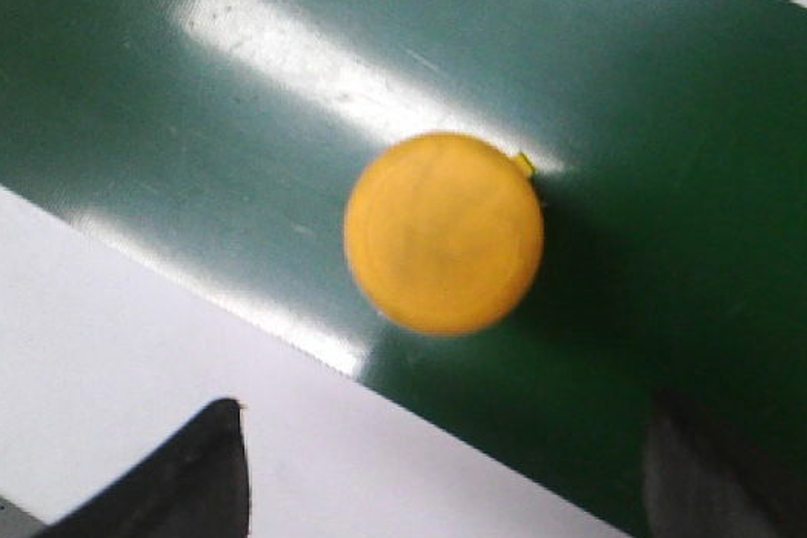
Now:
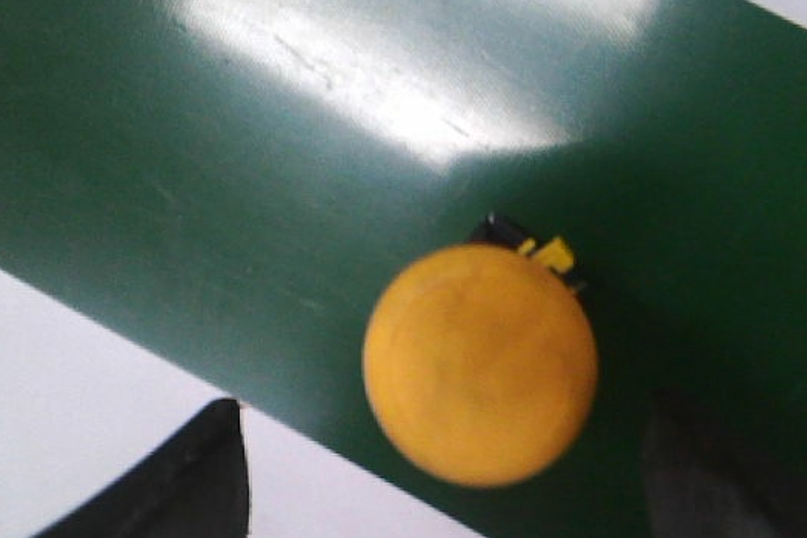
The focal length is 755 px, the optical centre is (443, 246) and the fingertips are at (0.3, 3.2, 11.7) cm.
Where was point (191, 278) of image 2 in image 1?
[193, 206]
